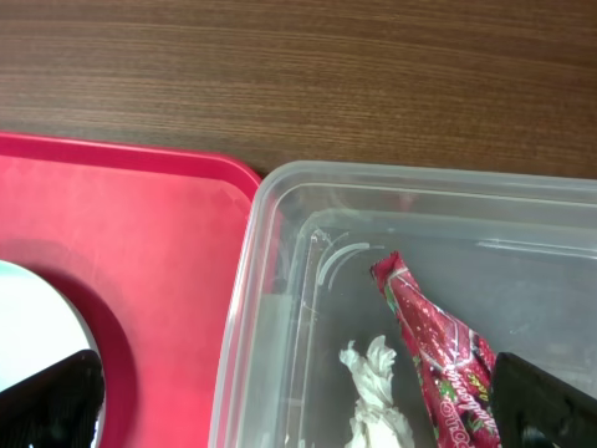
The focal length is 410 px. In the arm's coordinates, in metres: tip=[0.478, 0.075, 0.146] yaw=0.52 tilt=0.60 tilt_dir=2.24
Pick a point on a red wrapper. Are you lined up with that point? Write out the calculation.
Red wrapper: at (453, 355)
Where the gripper would land, going straight down: (322, 322)
Error right in the image ≈ 0.070 m
Error up in the image ≈ -0.015 m
Image right, in the arm's axes = (cos(yaw), sin(yaw)) = (cos(0.52), sin(0.52)) = (0.868, 0.497)
Image up, in the arm's axes = (-sin(yaw), cos(yaw)) = (-0.497, 0.868)
Move = error right × image right + error up × image up = 0.070 × (0.868, 0.497) + (-0.015) × (-0.497, 0.868) = (0.068, 0.022) m
Goal = tip + move = (0.478, 0.075) + (0.068, 0.022) = (0.546, 0.097) m
Distance to move = √(0.068² + 0.022²) = 0.071 m
Lined up (within 0.02 m)? 0.071 ≥ 0.02, so no
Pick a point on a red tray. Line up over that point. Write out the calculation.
Red tray: at (118, 217)
Where the gripper would land, going straight down: (322, 322)
Error right in the image ≈ -0.137 m
Error up in the image ≈ 0.067 m
Image right, in the arm's axes = (cos(yaw), sin(yaw)) = (cos(0.52), sin(0.52)) = (0.868, 0.497)
Image up, in the arm's axes = (-sin(yaw), cos(yaw)) = (-0.497, 0.868)
Move = error right × image right + error up × image up = -0.137 × (0.868, 0.497) + 0.067 × (-0.497, 0.868) = (-0.152, -0.010) m
Goal = tip + move = (0.478, 0.075) + (-0.152, -0.010) = (0.326, 0.065) m
Distance to move = √((-0.152)² + (-0.010)²) = 0.152 m
Lined up before moving (within 0.02 m)? 0.152 ≥ 0.02, so no
